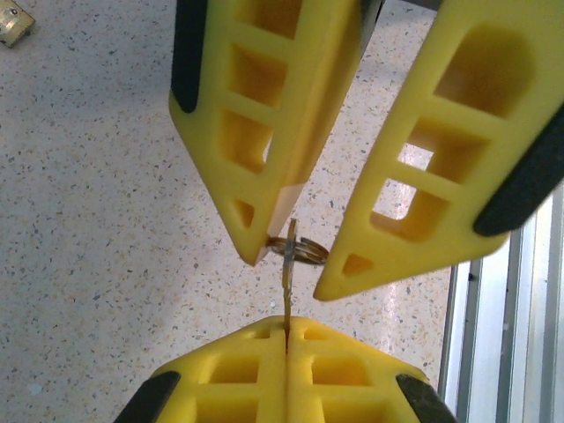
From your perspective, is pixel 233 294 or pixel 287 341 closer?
pixel 287 341

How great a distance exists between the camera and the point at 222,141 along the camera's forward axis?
0.07m

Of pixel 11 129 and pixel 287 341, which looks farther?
pixel 11 129

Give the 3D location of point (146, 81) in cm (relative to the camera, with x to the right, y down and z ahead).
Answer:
(-10.6, -10.2, 26.8)

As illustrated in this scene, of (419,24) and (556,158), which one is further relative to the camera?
(419,24)

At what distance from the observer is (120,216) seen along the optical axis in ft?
0.83

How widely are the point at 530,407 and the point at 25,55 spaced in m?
0.47

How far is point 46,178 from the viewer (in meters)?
0.26

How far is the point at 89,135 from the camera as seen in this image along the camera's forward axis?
0.855 feet

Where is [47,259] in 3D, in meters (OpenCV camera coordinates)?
(-0.171, 0.035, 0.248)

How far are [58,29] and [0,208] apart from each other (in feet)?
0.48

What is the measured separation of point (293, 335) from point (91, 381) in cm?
23.0

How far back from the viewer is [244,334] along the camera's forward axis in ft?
0.26

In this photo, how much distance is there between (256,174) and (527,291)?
28.0 centimetres

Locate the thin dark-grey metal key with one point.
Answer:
(288, 285)

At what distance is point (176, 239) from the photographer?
253 millimetres

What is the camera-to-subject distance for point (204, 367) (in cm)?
6.5

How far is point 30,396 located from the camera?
0.774ft
